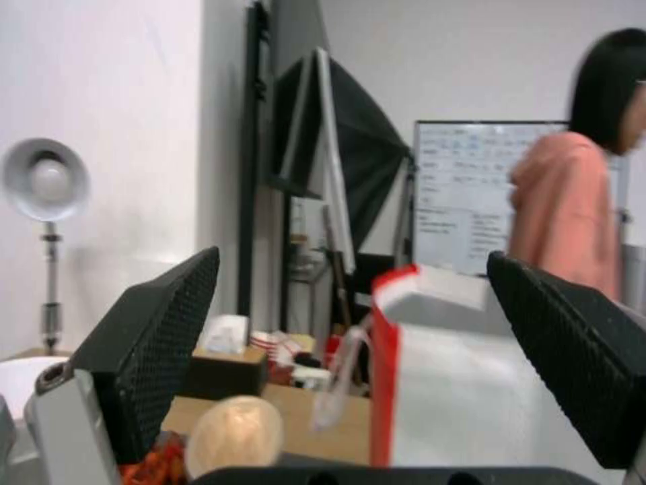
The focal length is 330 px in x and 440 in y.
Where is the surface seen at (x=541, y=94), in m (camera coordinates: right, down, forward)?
(1.767, -0.908, 2.628)

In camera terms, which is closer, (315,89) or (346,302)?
(315,89)

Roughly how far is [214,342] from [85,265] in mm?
421

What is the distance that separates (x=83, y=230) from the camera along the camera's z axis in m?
0.876

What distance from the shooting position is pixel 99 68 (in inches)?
33.36

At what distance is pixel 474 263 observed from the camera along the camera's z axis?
8.335 ft

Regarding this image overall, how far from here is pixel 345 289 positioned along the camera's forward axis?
281.8 cm

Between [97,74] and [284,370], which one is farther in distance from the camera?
[284,370]

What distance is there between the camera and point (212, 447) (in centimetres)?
53.4

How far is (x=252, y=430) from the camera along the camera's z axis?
56.8 cm

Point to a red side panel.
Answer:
(385, 377)

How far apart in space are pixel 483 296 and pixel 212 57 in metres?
0.816

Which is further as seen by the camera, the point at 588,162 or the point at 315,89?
the point at 315,89

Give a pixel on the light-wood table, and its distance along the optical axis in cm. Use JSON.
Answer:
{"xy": [303, 421], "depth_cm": 69.2}

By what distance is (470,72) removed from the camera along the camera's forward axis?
2.697m

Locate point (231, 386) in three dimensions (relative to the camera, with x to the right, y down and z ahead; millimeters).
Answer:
(-210, 245, 736)

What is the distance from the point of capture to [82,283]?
885 millimetres

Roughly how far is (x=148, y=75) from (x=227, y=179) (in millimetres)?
291

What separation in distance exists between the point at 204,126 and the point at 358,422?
2.219 ft
